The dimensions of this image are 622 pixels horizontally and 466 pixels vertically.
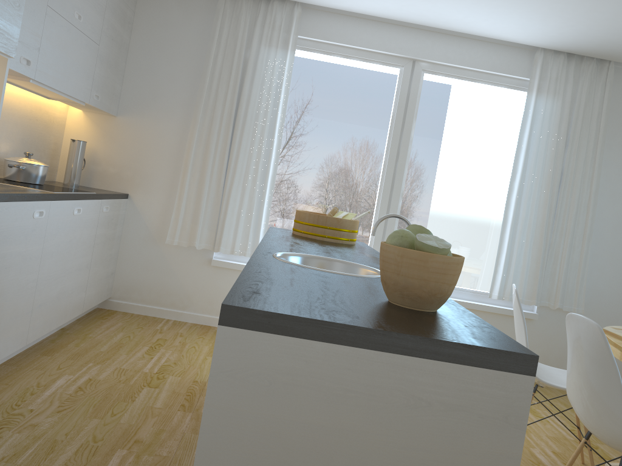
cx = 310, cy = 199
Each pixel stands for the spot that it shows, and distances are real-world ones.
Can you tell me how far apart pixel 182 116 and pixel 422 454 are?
377cm

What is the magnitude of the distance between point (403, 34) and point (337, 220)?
85.6 inches

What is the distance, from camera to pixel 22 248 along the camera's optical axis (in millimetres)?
2724

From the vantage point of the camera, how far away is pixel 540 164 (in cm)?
440

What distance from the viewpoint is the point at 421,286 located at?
1235 mm

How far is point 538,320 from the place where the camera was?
4.50m

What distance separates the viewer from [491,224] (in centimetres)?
457

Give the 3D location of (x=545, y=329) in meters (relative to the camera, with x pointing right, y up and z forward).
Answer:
(1.97, -1.09, 4.50)

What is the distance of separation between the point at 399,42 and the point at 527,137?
51.4 inches

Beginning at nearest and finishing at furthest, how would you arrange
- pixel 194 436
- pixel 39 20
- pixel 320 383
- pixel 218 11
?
pixel 320 383 < pixel 194 436 < pixel 39 20 < pixel 218 11

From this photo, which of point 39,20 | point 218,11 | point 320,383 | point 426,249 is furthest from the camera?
point 218,11

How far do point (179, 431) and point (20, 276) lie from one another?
1.15 metres

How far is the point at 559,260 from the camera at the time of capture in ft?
14.5

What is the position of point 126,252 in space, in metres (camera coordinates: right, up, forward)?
(-1.50, -0.44, 4.36)

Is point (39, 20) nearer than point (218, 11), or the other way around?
point (39, 20)

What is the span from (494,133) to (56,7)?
341 cm

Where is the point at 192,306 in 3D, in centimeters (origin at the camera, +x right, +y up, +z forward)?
(-97, -87, 439)

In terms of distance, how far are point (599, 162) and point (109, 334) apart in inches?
159

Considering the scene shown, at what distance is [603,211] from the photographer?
4.52 metres

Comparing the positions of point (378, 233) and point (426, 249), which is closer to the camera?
point (426, 249)

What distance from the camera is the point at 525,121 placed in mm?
4454

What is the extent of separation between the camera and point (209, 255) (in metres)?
4.39
